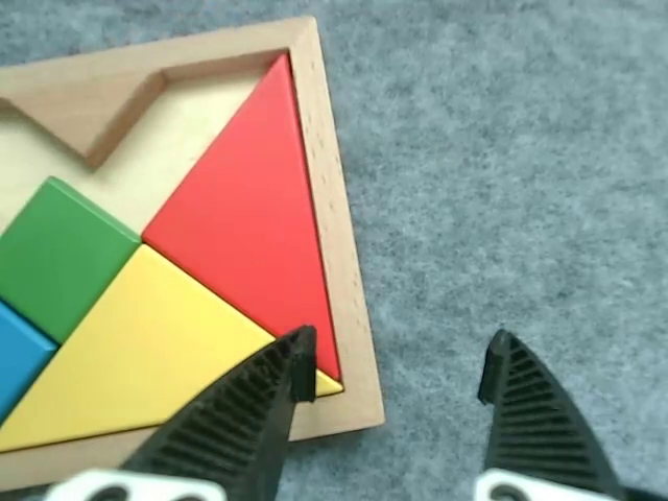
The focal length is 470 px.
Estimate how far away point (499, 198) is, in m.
0.15
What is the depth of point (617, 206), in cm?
14.5
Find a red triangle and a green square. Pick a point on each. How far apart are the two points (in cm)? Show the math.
Red triangle: at (237, 223), depth ≈ 13.5 cm
Green square: at (64, 247), depth ≈ 13.3 cm
Gap in the image plane ≈ 4.9 cm
Depth gap = 13.5 - 13.3 = 0.2 cm
Distance = sqrt(gap in the image plane^2 + depth gap^2) = sqrt(4.9^2 + 0.2^2) = 4.9 cm
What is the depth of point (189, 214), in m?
0.14
